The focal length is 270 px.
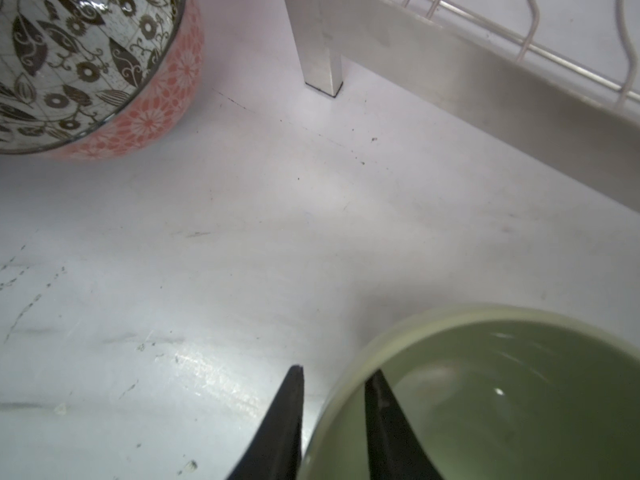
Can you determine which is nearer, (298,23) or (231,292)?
(298,23)

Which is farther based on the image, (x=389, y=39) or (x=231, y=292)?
(x=231, y=292)

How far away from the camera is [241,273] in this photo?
144mm

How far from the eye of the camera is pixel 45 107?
0.142m

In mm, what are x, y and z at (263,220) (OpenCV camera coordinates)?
(-30, -10, 145)

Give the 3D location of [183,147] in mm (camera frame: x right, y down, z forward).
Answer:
(-79, -50, 156)

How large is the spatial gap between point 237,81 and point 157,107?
0.062 metres

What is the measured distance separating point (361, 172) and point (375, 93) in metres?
0.043

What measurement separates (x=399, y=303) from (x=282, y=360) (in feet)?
0.210

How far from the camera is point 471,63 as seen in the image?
7.5cm

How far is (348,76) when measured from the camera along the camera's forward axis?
146mm

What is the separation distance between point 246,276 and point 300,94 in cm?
9.9

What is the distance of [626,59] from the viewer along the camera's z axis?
127 millimetres

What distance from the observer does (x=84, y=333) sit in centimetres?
15.3

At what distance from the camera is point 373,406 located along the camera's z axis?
76 mm

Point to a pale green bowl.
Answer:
(539, 395)

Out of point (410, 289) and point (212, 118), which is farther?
point (212, 118)

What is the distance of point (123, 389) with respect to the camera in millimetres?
147
